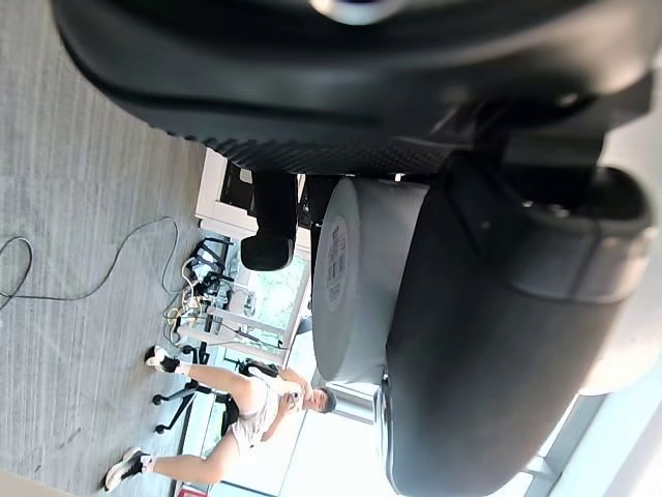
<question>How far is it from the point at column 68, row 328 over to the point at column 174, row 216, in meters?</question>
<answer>0.657 m</answer>
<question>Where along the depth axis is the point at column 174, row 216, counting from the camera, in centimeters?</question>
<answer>153.0 cm</answer>
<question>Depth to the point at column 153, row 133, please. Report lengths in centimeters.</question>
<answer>121.2 cm</answer>
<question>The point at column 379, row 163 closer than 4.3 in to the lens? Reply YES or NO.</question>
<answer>YES</answer>
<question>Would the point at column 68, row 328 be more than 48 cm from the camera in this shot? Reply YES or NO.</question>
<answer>YES</answer>
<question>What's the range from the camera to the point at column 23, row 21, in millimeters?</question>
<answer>654 mm</answer>
